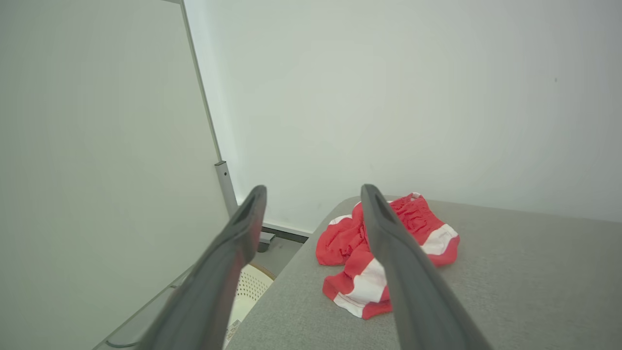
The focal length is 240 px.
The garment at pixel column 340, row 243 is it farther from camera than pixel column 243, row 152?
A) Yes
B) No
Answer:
B)
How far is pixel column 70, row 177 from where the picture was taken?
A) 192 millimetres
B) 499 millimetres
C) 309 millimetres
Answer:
B)
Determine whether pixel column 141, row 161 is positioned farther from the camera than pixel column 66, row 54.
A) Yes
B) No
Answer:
A)
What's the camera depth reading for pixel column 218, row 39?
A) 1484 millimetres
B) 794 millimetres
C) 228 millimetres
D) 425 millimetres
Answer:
B)
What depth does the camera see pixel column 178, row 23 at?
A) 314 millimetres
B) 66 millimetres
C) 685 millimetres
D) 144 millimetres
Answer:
C)
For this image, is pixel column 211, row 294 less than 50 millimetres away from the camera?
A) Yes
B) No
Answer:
B)
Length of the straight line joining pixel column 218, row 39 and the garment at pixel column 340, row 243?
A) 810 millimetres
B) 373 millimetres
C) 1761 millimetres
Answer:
A)
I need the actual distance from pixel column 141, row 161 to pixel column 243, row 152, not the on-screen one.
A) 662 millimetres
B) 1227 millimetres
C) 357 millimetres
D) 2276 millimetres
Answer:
C)
